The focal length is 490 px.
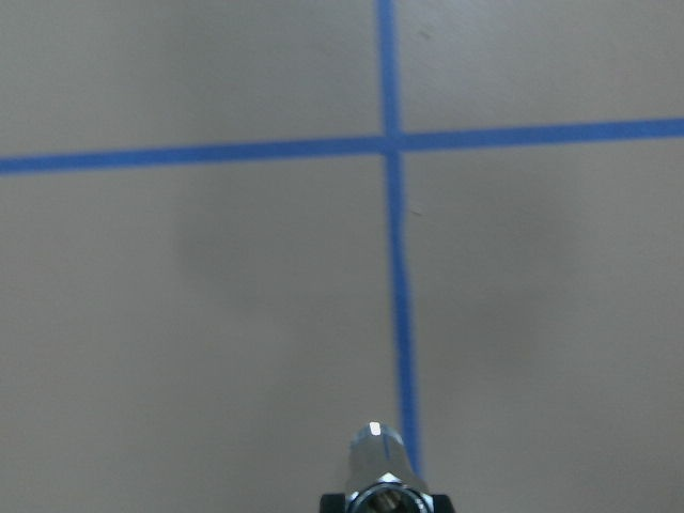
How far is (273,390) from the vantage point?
27.1 cm

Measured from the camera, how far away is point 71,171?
0.918 ft

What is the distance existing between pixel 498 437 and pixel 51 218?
0.28m

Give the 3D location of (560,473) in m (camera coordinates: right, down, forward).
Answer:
(0.116, 0.117, 0.262)

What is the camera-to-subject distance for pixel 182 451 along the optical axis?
276mm

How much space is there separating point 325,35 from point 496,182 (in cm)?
12.2

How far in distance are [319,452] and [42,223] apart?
203 mm

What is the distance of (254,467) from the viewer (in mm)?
272

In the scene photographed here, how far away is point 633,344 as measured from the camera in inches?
10.14

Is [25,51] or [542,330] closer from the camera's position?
[542,330]

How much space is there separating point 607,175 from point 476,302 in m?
0.10

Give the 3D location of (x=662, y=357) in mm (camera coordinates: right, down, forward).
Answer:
(167, 54, 257)

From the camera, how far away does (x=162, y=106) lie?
27.5 centimetres

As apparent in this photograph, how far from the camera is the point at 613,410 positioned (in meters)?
0.26

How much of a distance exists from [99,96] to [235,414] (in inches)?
7.64

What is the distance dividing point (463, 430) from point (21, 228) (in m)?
0.27

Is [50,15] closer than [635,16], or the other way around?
[635,16]

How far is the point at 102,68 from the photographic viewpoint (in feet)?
0.91

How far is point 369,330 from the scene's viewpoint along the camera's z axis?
0.27 metres

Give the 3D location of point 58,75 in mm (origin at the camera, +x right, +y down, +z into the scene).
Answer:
(-162, -102, 280)
